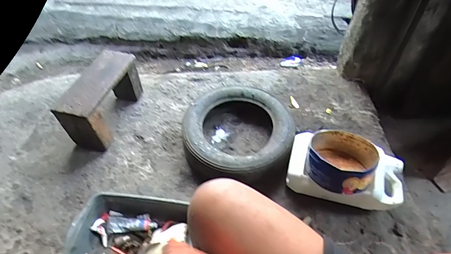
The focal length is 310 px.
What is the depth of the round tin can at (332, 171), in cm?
88.8
